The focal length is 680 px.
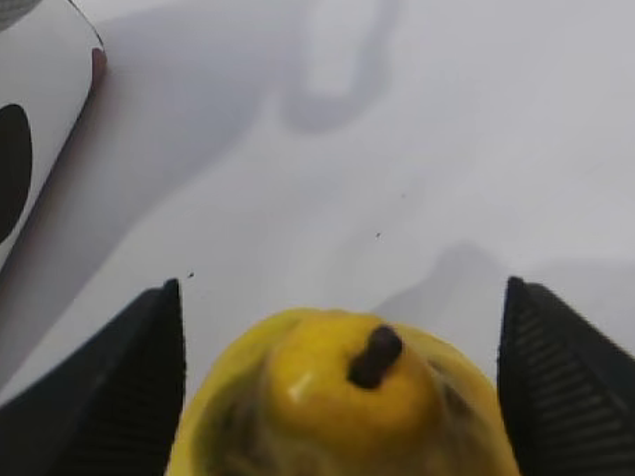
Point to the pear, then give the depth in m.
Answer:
(349, 439), 0.094 m

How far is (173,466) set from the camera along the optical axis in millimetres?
131

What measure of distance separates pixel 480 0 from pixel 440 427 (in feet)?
0.745

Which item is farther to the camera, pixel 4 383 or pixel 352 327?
pixel 4 383

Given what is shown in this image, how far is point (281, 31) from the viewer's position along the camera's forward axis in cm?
30.4

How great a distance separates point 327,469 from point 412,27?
224 millimetres

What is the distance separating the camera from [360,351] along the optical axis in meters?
0.093

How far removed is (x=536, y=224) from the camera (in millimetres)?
208

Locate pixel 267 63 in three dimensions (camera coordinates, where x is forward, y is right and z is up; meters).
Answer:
(0.291, -0.022, 0.075)

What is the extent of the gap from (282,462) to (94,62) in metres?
0.237

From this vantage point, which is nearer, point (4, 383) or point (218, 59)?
point (4, 383)

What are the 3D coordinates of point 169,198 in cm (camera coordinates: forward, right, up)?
(25.1, -5.4, 1.4)

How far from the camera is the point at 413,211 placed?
223 mm

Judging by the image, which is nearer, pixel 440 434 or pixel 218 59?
pixel 440 434

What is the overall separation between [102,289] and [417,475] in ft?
0.527

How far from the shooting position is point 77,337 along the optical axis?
8.88 inches

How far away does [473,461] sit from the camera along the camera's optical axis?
109mm

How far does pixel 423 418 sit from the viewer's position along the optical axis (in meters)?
0.095
